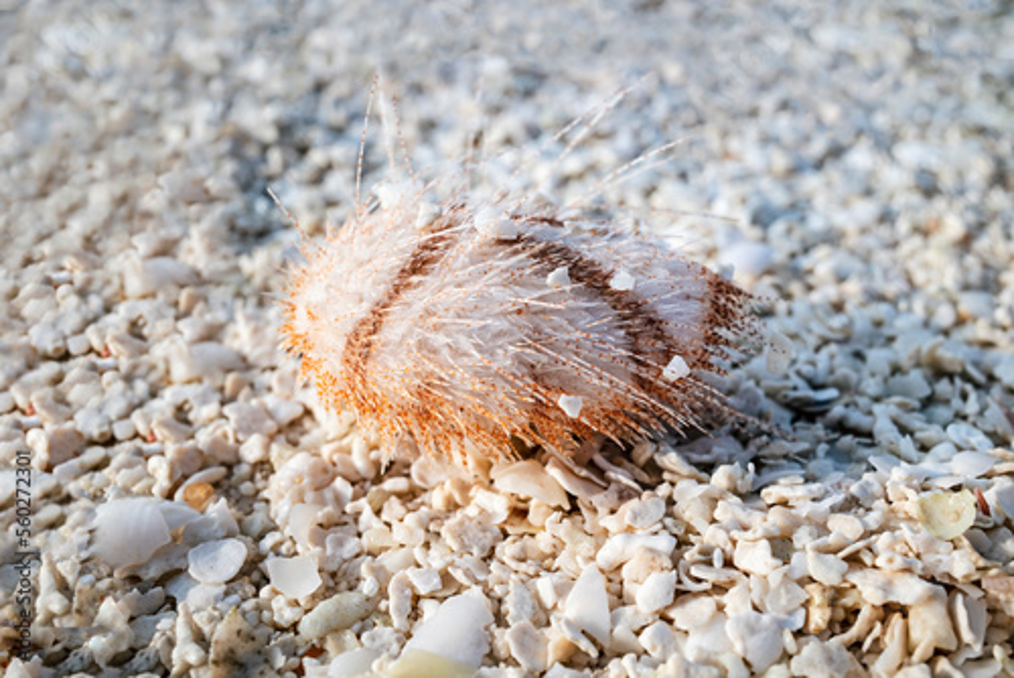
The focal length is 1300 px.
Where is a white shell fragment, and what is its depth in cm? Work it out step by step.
Location: (455, 630)
Edge pixels: (406, 652), (491, 616)
Size in pixels = sqrt((491 - 406)^2 + (652 - 616)^2) = 92 px
Physical size: about 1.1 cm
Distance = focal length * physical size / size in pixels = 1300 * 1.1 / 92 = 15.5 cm
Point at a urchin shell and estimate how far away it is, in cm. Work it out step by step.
Location: (508, 329)
Edge pixels: (284, 305), (739, 342)
Size in pixels = sqrt((739 - 284)^2 + (342 - 305)^2) = 457 px
Physical size: about 5.5 cm
Distance = focal length * physical size / size in pixels = 1300 * 5.5 / 457 = 15.6 cm
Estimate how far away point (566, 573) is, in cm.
15.7
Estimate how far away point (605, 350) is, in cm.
15.4
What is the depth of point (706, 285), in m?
0.161
